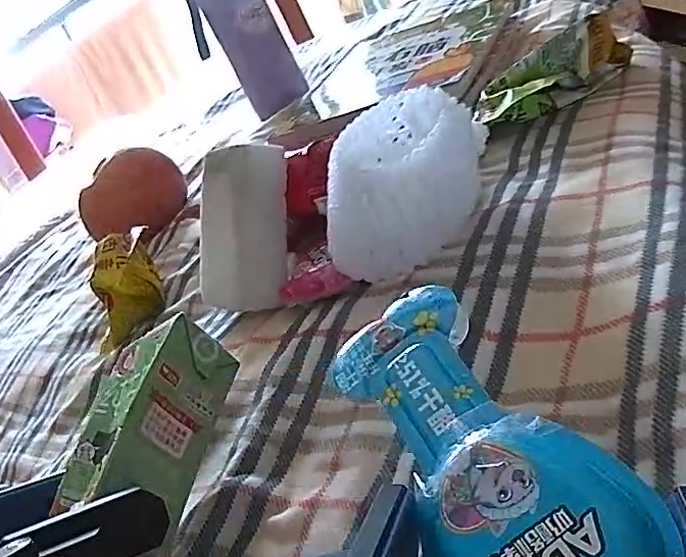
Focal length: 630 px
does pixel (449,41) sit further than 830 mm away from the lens no
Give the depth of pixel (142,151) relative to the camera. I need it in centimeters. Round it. That's 51 cm.
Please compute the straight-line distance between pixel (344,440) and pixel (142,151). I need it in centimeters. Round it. It comes to 38 cm.
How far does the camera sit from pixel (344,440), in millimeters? Roughly 222 mm from the viewpoint.
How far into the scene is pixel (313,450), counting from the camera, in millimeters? I'd estimate 226 mm.
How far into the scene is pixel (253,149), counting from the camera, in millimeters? Roughly 300 mm from the viewpoint.
